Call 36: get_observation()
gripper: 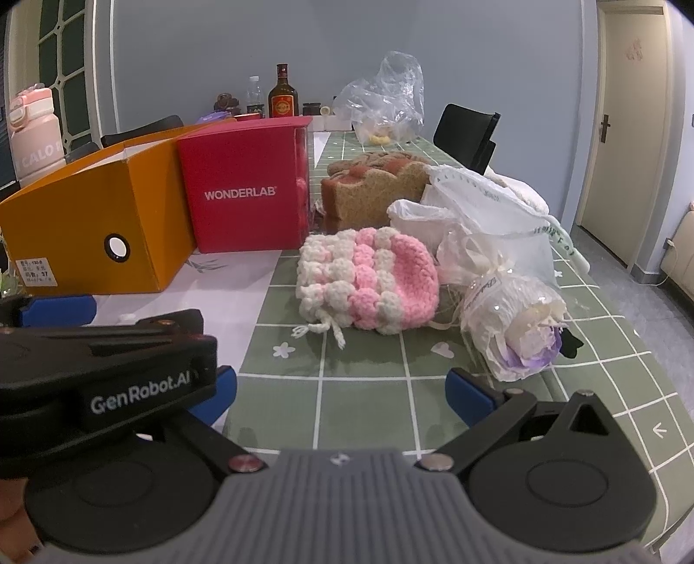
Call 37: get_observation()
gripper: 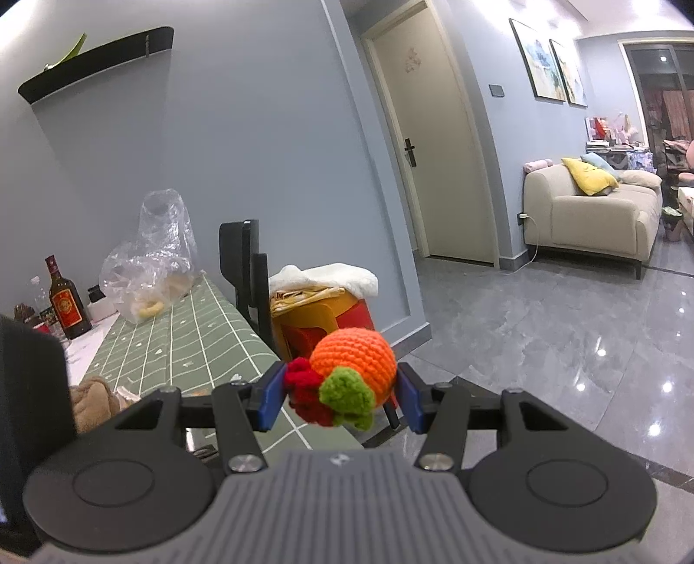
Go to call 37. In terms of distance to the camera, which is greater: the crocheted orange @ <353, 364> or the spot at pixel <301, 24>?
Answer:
spot at pixel <301, 24>
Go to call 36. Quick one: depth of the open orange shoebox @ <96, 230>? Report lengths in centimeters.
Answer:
20.7
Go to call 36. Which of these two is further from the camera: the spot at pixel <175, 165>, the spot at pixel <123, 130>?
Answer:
spot at pixel <123, 130>
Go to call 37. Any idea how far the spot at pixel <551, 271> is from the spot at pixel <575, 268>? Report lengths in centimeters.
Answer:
18.7
